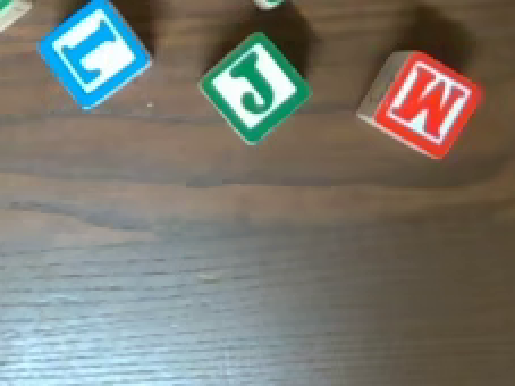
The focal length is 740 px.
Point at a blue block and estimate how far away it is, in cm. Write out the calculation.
Location: (98, 57)
Edges: (68, 18), (120, 87)
Size in pixels = sqrt((120 - 68)^2 + (87 - 18)^2) = 86 px
Actual size: about 3.1 cm
Distance = focal length * actual size / size in pixels = 740 * 3.1 / 86 = 26.7 cm
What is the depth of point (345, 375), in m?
0.311
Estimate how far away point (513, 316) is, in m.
0.305
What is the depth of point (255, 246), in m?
0.305
